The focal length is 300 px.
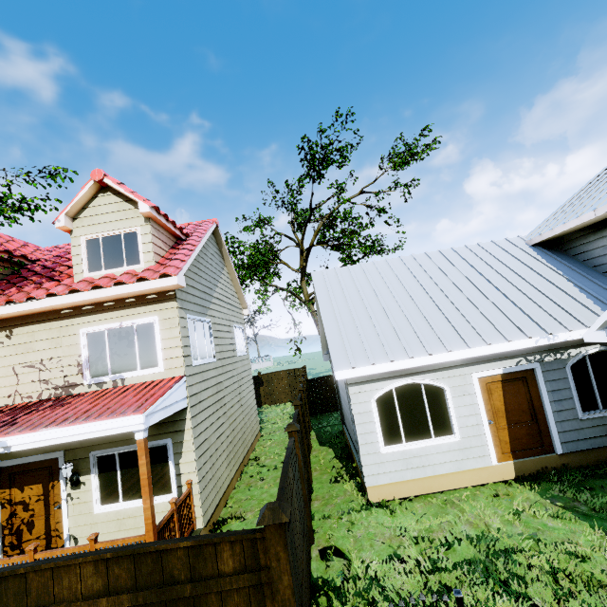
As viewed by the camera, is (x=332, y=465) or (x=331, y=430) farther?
(x=331, y=430)

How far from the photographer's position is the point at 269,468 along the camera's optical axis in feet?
35.5

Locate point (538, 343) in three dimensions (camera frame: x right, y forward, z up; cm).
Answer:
(566, 732, -97)

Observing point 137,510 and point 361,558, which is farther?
point 137,510

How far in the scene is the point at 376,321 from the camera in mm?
8492

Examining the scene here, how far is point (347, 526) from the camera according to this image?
6.79m

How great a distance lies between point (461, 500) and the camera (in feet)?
23.1

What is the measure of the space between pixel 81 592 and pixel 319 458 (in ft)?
27.8

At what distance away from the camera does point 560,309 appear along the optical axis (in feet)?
26.2

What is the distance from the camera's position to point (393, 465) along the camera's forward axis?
7.52 m

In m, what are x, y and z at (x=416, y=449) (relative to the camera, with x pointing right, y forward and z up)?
(2.82, 7.55, -3.62)

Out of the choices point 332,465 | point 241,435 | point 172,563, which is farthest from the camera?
point 241,435

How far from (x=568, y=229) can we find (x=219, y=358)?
11636 millimetres

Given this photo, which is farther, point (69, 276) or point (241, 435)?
point (241, 435)

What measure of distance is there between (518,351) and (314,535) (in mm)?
6633

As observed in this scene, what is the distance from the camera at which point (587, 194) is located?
10062 mm

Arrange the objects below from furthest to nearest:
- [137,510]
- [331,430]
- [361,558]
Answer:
1. [331,430]
2. [137,510]
3. [361,558]

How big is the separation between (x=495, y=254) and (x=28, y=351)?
14.1 m

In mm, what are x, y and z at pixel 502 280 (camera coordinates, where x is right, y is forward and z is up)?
(6081, 9289, 711)

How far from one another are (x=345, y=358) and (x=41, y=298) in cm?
753

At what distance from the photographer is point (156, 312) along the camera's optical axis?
7.71 m

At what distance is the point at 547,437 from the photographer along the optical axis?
7.56 meters

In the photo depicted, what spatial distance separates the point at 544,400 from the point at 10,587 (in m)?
10.2
